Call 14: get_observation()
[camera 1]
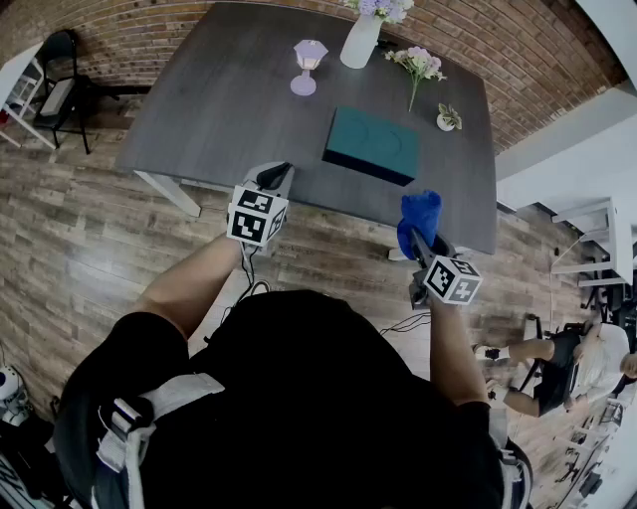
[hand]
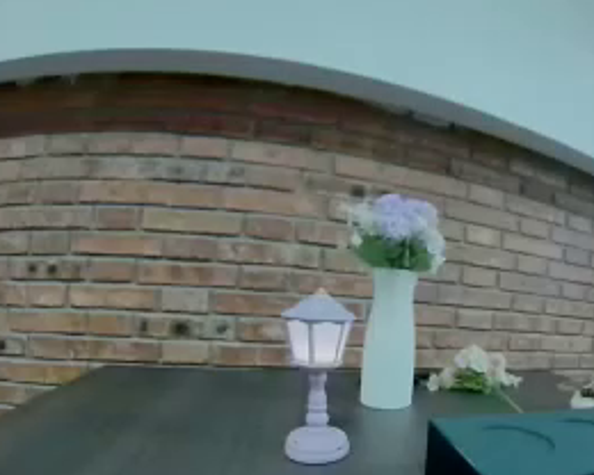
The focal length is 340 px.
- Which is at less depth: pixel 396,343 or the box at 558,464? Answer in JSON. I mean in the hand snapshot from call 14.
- {"result": "box at 558,464"}
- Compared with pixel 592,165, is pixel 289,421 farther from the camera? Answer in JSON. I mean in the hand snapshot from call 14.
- {"result": false}
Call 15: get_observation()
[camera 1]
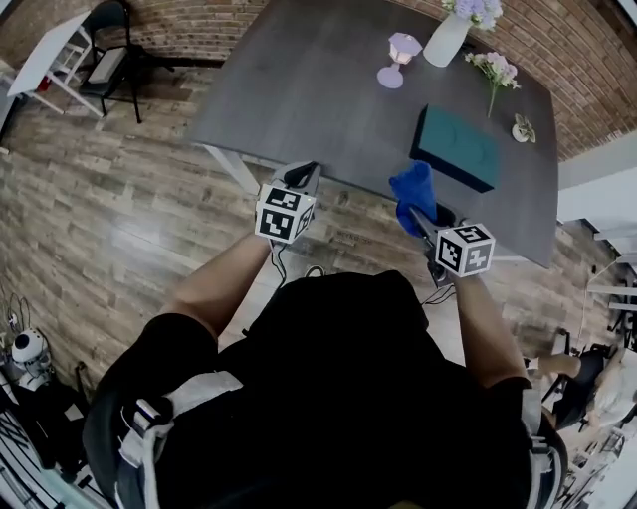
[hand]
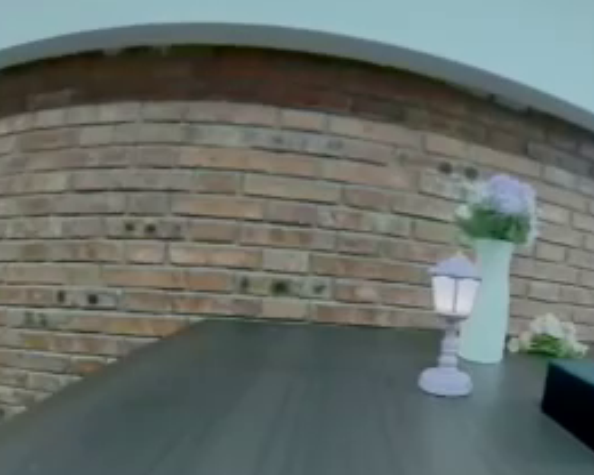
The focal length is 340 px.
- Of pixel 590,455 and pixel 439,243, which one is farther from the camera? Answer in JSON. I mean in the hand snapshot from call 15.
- {"result": "pixel 439,243"}
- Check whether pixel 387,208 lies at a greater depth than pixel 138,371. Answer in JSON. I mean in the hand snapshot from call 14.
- {"result": false}
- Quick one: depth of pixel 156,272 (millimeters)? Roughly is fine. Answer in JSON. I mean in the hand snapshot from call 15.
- {"result_mm": 944}
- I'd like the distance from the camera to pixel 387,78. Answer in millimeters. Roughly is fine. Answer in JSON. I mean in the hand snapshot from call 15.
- {"result_mm": 915}
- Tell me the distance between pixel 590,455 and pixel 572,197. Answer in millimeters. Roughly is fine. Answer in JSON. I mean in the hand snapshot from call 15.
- {"result_mm": 894}
